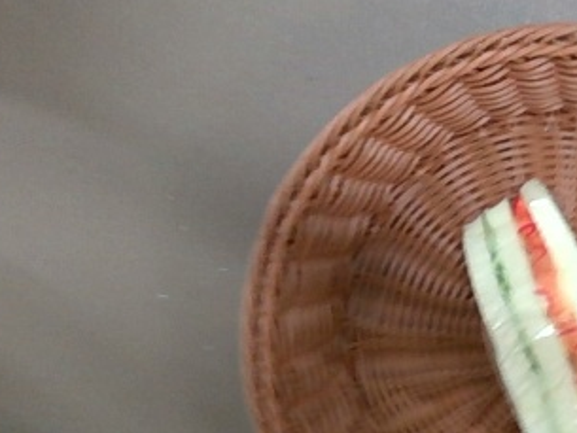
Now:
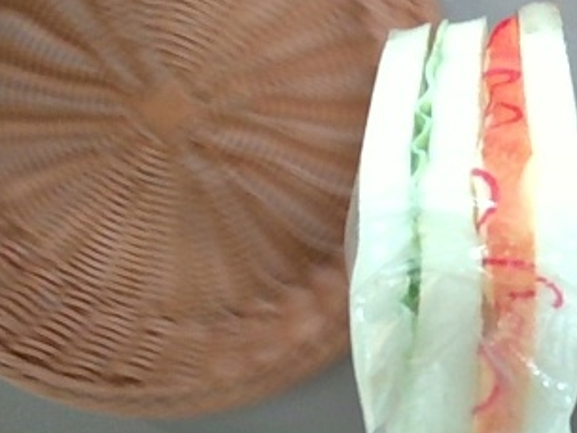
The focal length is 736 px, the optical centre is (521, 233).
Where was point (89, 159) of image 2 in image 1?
[475, 385]
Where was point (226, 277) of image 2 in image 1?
out of view
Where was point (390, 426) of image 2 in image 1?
moved
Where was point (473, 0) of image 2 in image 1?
out of view
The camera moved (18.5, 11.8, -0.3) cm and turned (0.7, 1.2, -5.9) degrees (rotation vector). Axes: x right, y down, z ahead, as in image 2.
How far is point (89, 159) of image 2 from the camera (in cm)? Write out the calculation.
Match in image 1: (475, 385)
Lens distortion: small
Corrected for the turn = (475, 385) rotated by (-0.7, -1.2, 5.9) degrees = (443, 388)
Disparity in x = 443 - 89 = 354 px
Pixels from centre = 443 - 521 = -78 px
Depth = (focal length * move right - pixels from centre * move ahead) / disparity = (736 * 18.5 - (-78) * (-0.3)) / 354 = (13616 - 23.4) / 354 = 13592.6 / 354 = 38.4 cm
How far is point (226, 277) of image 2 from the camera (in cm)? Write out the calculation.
Match in image 1: out of view, so can't triangulate
Depth by eye: about 38.6 cm
